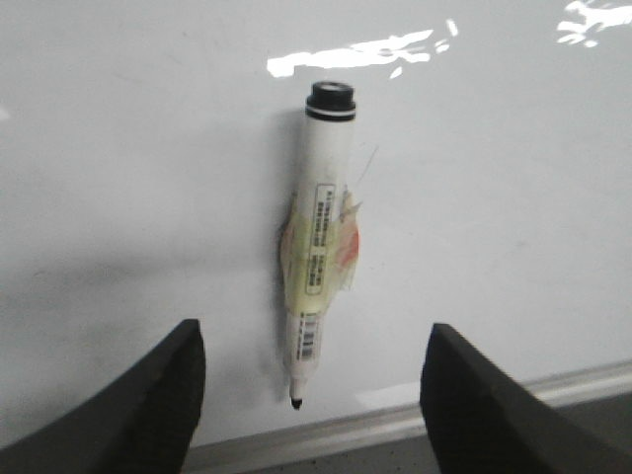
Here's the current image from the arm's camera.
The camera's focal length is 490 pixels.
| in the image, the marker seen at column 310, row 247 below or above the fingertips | above |
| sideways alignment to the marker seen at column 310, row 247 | 1 mm left |
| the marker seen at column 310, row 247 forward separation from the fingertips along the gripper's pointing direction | 51 mm |
